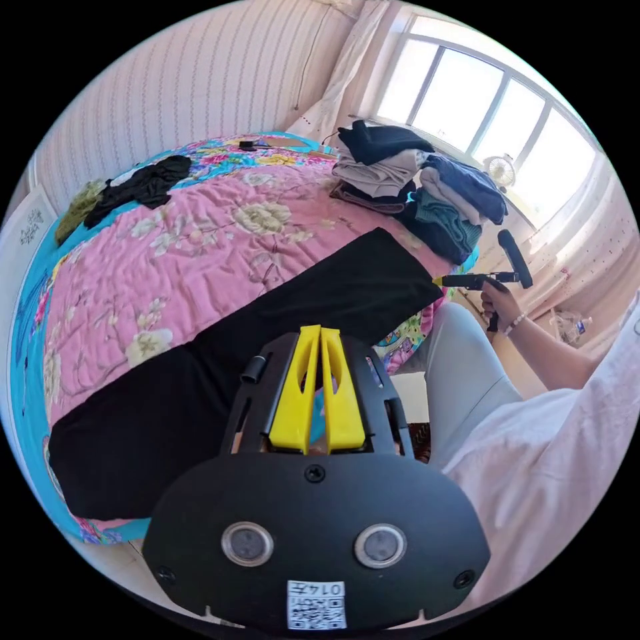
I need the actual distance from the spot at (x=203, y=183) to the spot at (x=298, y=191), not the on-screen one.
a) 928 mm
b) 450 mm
b) 450 mm

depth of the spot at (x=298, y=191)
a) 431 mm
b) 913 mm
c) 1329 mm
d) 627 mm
d) 627 mm

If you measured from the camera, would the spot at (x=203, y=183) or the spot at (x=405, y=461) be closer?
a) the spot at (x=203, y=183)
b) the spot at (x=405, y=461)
b) the spot at (x=405, y=461)

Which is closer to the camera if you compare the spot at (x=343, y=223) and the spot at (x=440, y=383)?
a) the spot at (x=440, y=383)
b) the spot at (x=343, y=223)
a) the spot at (x=440, y=383)

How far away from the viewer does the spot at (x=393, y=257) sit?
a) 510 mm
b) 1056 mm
a) 510 mm

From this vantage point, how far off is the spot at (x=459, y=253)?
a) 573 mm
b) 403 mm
a) 573 mm

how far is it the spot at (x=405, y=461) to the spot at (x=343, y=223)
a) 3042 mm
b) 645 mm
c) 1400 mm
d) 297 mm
b) 645 mm

